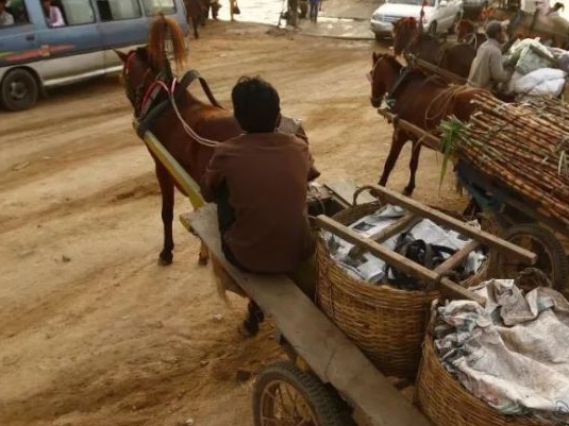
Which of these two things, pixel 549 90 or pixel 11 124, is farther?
pixel 11 124

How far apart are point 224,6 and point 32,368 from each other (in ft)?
93.4

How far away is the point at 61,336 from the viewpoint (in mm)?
4933

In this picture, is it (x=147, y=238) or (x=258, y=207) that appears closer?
(x=258, y=207)

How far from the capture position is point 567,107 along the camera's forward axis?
17.3ft

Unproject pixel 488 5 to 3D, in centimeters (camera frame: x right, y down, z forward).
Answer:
(683, -688, 1995)

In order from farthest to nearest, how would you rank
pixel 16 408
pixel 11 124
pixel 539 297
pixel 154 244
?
pixel 11 124 → pixel 154 244 → pixel 16 408 → pixel 539 297

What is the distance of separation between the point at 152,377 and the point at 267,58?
43.1 ft

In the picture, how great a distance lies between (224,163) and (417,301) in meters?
1.37

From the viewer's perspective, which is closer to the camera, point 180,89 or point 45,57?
point 180,89

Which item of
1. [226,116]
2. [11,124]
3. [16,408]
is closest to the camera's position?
[16,408]

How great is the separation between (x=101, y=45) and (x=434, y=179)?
7517mm

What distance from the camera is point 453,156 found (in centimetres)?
515

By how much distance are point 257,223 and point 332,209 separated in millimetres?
982

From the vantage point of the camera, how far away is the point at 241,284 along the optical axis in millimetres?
3479

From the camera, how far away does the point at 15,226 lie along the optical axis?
6.85 meters

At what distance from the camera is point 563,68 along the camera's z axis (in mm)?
7972

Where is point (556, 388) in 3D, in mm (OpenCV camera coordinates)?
(976, 628, 2023)

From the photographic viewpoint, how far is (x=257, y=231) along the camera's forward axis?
333 centimetres

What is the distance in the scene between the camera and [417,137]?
6657 mm

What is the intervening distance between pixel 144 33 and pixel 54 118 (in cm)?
321

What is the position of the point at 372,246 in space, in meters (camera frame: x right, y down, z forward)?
(0.40, 0.16, 2.67)

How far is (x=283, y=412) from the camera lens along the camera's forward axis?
329 centimetres
